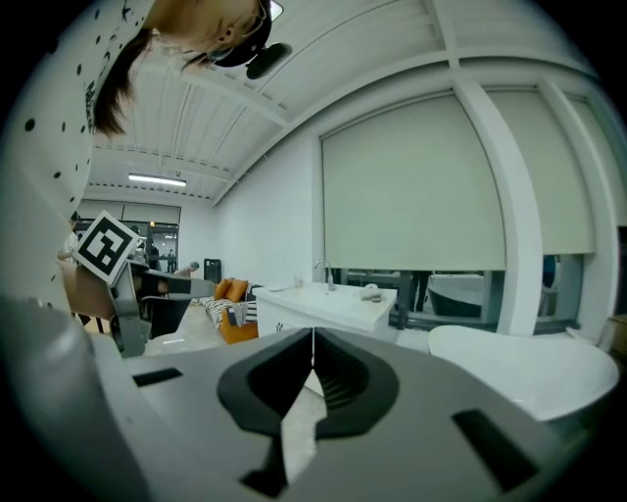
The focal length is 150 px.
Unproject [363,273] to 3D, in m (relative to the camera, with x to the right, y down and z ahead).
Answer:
(0.608, 0.255, 1.775)

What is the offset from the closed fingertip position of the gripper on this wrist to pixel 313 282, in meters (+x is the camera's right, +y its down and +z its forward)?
(-0.010, 0.226, 1.236)

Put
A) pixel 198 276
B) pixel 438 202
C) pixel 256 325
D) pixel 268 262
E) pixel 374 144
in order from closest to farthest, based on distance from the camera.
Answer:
1. pixel 438 202
2. pixel 374 144
3. pixel 256 325
4. pixel 268 262
5. pixel 198 276

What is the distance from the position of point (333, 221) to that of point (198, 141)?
242.2 centimetres

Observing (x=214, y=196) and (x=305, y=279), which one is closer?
(x=305, y=279)

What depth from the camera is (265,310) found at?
1061 mm

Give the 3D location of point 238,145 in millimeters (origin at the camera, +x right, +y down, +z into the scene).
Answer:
(-1196, -1678, 1881)

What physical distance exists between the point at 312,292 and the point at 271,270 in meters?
0.78

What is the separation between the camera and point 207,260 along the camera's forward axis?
3055 millimetres

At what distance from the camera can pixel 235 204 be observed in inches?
108.06

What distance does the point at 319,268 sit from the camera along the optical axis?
144.9cm

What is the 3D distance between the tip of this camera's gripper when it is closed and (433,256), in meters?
1.11

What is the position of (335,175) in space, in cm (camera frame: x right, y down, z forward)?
(21.1, -78.8, 140.1)

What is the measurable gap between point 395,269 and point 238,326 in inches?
58.14

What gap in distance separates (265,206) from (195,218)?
122.63 inches

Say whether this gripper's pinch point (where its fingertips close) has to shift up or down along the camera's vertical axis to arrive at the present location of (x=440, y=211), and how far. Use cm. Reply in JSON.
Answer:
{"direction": "up", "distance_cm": 33.8}

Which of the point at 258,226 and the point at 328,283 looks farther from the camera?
the point at 258,226

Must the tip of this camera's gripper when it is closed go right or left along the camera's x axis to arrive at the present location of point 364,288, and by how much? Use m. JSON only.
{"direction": "right", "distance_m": 0.335}

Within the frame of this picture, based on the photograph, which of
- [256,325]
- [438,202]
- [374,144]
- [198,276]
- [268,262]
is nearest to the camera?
[438,202]

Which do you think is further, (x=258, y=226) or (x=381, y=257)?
(x=258, y=226)

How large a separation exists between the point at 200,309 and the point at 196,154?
112.56 inches

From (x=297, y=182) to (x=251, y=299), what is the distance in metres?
1.66

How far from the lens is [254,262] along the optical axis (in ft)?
6.91

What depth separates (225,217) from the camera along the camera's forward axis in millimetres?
3138

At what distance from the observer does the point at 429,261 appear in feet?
2.88

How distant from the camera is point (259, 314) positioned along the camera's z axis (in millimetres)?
1130

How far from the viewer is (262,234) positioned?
77.63 inches
